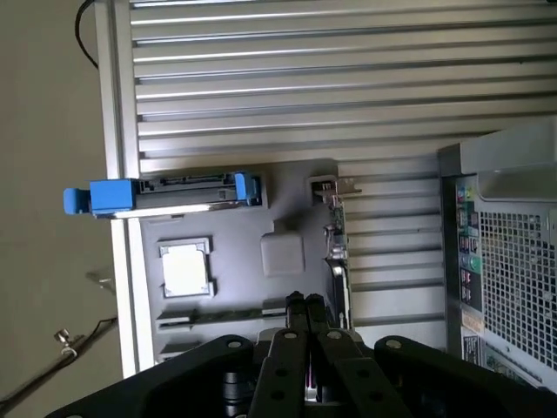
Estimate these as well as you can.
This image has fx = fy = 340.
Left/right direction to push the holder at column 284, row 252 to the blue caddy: left.
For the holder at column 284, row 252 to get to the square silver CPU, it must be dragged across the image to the left.
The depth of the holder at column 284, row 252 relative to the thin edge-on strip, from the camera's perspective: closer.
